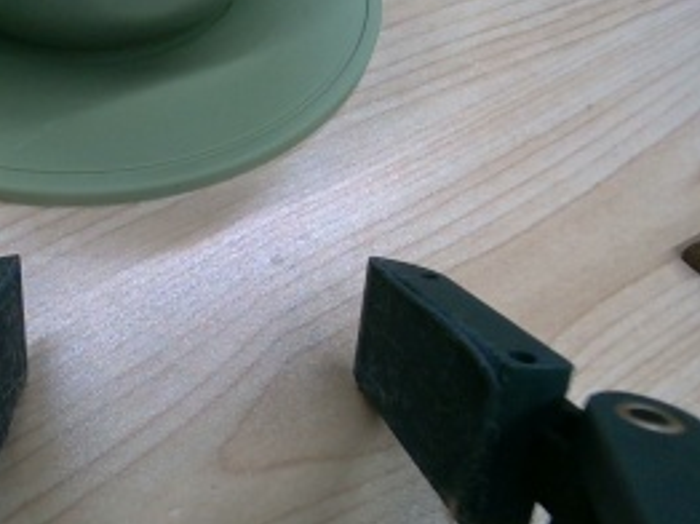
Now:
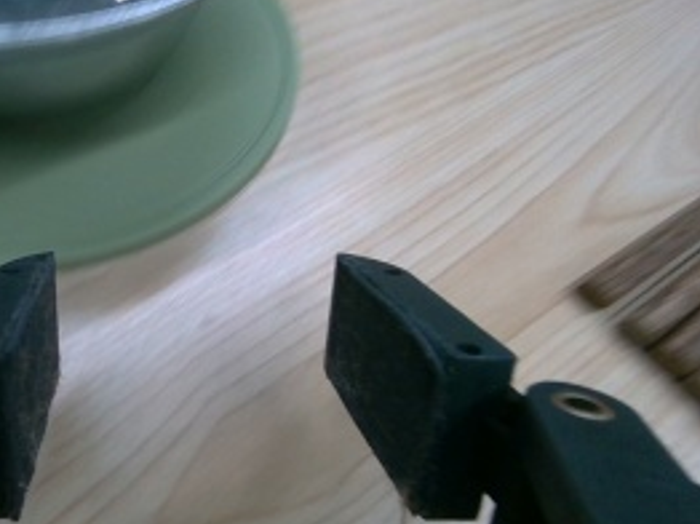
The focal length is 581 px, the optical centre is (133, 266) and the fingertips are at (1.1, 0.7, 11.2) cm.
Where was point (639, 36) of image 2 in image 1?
out of view
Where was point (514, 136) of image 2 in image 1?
[617, 89]
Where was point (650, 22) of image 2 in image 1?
out of view
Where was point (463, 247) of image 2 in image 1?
[556, 201]
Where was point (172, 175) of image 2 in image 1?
[242, 111]
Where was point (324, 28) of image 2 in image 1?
out of view
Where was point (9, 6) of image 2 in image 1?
out of view
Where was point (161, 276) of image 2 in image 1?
[229, 213]
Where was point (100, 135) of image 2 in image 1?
[171, 65]
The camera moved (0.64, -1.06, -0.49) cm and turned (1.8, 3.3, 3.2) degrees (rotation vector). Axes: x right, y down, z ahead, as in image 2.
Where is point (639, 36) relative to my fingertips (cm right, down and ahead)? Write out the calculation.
In image 1: out of view, so can't triangulate
Depth ≈ 18.0 cm
Right of the camera ≈ 15.9 cm
Down from the camera ≈ -7.2 cm
Offset = (right, down, depth) - fingertips = (15.9, -7.2, 18.0) - (1.1, 0.7, 11.2) = (14.8, -7.9, 6.8) cm
Between the fingers? no
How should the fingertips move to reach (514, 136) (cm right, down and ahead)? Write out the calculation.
In image 1: (617, 89)
Lens distortion: small
Corrected for the turn = (617, 89) rotated by (-1.8, -3.3, -3.2) degrees = (549, 92)
Shift in y = 92 - 136 = -44 px
Pixels from centre = 92 - 266 = -174 px
Depth = (focal length · move down - pixels from centre · move ahead) / shift = (581 · (-1.06) - (-174) · (-0.49)) / (-44) = (-615.86 - 85.26) / (-44) = -701.12 / (-44) = 15.9 cm
Right of the camera ≈ 10.6 cm
Down from the camera ≈ -3.6 cm
Offset = (right, down, depth) - fingertips = (10.6, -3.6, 15.9) - (1.1, 0.7, 11.2) = (9.5, -4.3, 4.7) cm
Between the fingers? no
